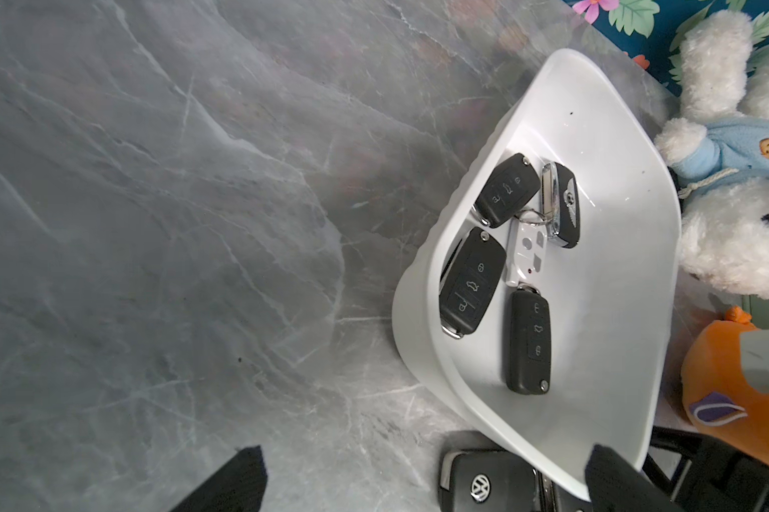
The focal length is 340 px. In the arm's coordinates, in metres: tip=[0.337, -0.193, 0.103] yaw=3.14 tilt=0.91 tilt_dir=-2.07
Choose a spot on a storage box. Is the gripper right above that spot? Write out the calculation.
Storage box: at (616, 230)
Where the gripper would land: (340, 430)
Gap right in the image ≈ 0.221 m
Gap up in the image ≈ 0.138 m
Image right, in the arm's axes = (cos(yaw), sin(yaw)) = (cos(3.14), sin(3.14)) = (-1.000, 0.002)
Image up, in the arm's axes = (-sin(yaw), cos(yaw)) = (-0.002, -1.000)
Move = gap right * image right + gap up * image up = 0.221 * (-1.000, 0.002) + 0.138 * (-0.002, -1.000) = (-0.221, -0.138) m
Target = tip + move = (0.337, -0.193) + (-0.221, -0.138) = (0.116, -0.331) m
Length of the move = sqrt((-0.221)^2 + (-0.138)^2) = 0.261 m
Lined up (within 0.02 m)? 0.261 >= 0.02, so no
